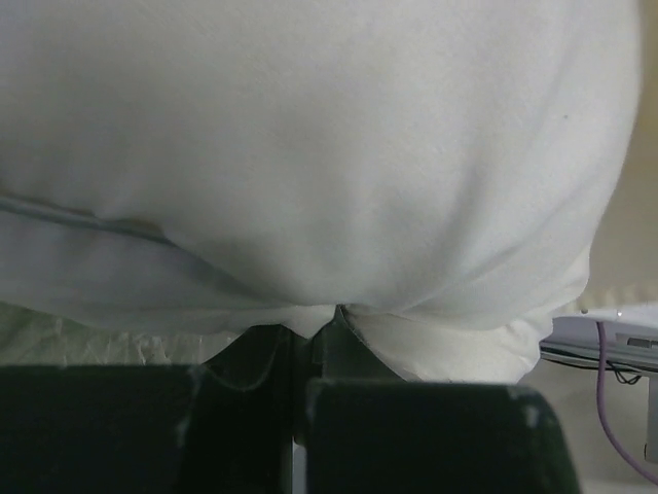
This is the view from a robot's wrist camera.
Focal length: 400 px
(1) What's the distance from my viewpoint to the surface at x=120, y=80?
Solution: approximately 3.1 in
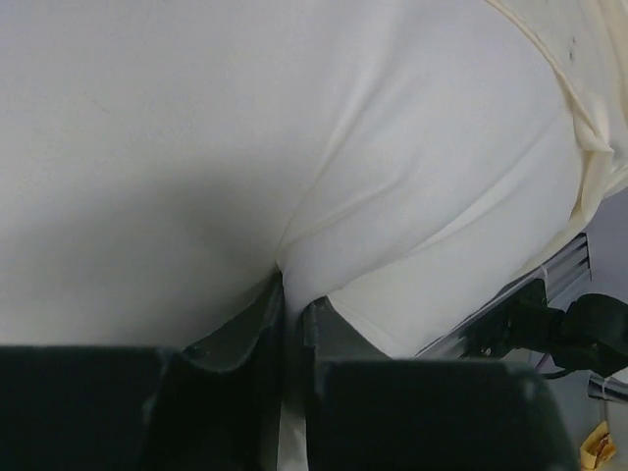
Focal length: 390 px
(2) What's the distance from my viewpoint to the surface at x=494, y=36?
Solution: approximately 6.8 in
